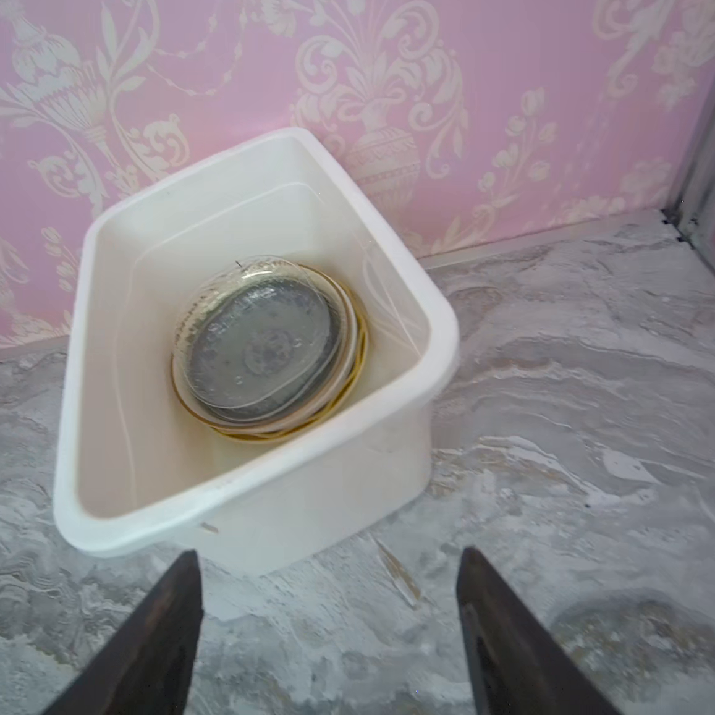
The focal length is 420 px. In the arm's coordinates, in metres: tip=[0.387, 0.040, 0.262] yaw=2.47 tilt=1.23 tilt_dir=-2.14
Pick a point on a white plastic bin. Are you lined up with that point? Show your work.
White plastic bin: at (151, 479)
Spot straight below the gripper: (425, 687)
Offset right in the image ≈ -0.160 m
Offset up in the image ≈ 0.102 m
Image right, in the arm's axes = (cos(yaw), sin(yaw)) = (cos(2.47), sin(2.47)) = (-0.783, 0.622)
Image up, in the arm's axes = (-sin(yaw), cos(yaw)) = (-0.622, -0.783)
Move = offset right × image right + offset up × image up = -0.160 × (-0.783, 0.622) + 0.102 × (-0.622, -0.783) = (0.062, -0.179) m
New position = tip + move = (0.387, 0.040) + (0.062, -0.179) = (0.449, -0.139) m
Length of the move = √(0.062² + (-0.179)²) = 0.189 m
Lined up (within 0.02 m)? 0.189 ≥ 0.02, so no
